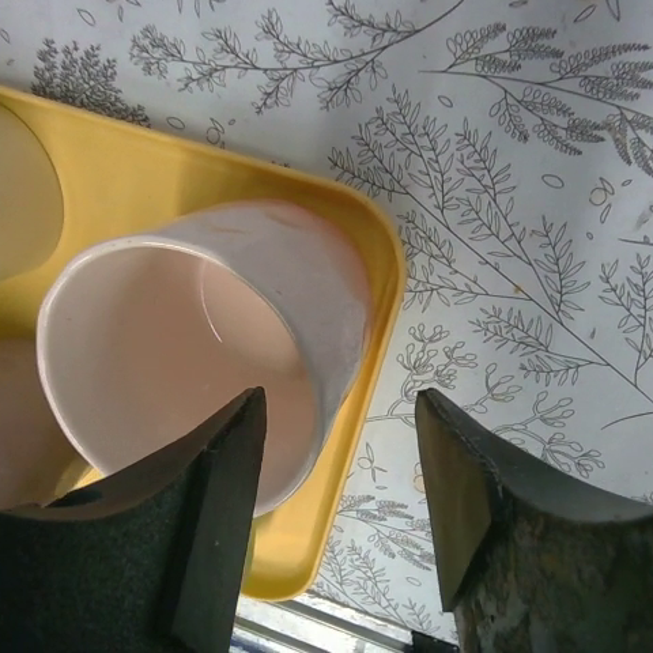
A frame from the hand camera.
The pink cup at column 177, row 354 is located 3.2 in from the end effector's fingertips.
